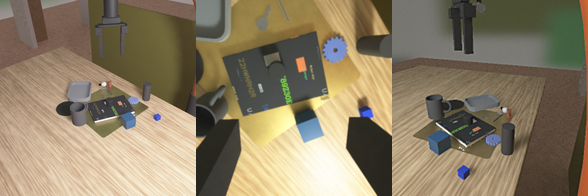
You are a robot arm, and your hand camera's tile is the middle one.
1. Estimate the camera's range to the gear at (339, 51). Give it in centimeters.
37.1
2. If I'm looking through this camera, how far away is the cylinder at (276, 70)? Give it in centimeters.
33.1
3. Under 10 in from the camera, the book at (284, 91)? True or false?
false
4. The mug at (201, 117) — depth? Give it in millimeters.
376
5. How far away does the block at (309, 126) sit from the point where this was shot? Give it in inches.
14.6
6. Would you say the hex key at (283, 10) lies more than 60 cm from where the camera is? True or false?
false
